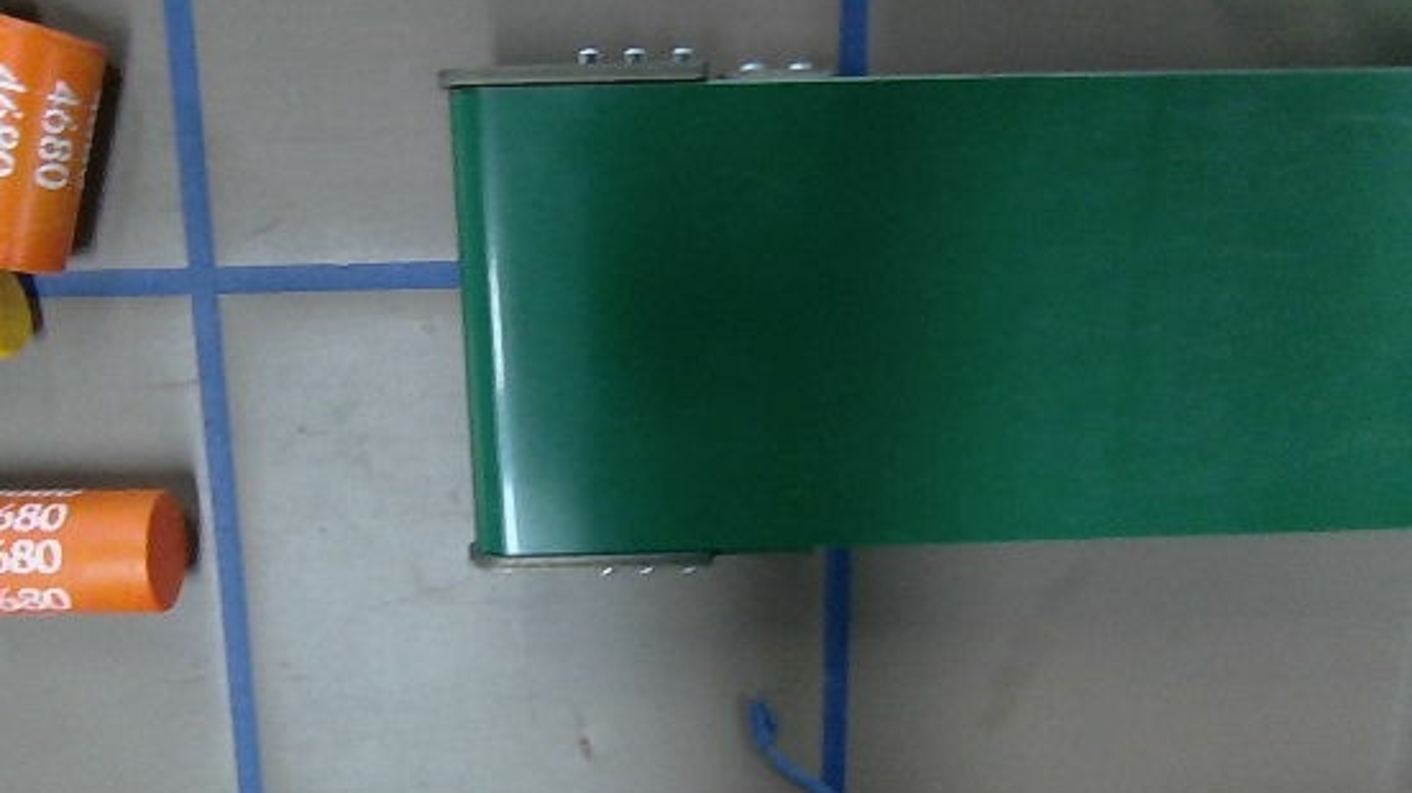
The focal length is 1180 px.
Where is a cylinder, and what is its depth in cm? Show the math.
Location: (62, 548)
Endpoints: (54, 489), (54, 612)
Apparent size = 612 - 489 = 123 px
Actual size ≈ 4.4 cm
Distance = focal length × actual size / apparent size = 1180 × 4.4 / 123 = 42.2 cm
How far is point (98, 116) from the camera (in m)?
0.43
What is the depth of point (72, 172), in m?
0.41
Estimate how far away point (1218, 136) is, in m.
0.37
